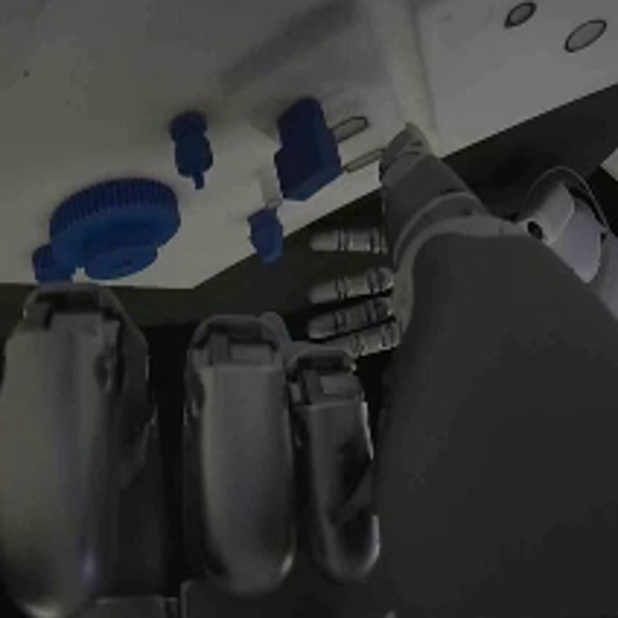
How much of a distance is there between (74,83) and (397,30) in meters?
0.108

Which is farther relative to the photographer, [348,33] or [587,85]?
[587,85]

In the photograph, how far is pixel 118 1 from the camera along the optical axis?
81 mm

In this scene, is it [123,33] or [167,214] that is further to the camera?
[167,214]

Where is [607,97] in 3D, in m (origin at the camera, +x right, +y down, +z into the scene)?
(0.235, -0.139, 0.234)

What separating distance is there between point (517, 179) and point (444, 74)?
1.000ft

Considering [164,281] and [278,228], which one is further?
[164,281]

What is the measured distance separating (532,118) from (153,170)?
0.822 ft

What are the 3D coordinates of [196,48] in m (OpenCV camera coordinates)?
(-0.036, -0.062, 0.108)

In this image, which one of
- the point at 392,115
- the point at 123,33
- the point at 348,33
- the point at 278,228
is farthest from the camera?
the point at 278,228

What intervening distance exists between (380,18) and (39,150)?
12.2cm

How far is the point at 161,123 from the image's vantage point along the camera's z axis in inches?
5.28

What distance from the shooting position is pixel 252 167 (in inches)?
7.51

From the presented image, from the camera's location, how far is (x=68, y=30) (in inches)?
3.20

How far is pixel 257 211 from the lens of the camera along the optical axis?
0.797ft

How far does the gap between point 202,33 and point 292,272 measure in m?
0.348

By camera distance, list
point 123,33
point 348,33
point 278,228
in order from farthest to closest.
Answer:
1. point 278,228
2. point 348,33
3. point 123,33

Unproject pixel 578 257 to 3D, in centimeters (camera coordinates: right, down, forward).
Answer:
(25.1, -3.9, 30.7)

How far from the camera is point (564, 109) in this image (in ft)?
0.774

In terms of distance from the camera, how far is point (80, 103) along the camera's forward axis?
0.353ft

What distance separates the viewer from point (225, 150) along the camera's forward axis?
0.167m

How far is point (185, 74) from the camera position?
116 millimetres

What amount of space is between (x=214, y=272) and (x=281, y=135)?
20.1cm
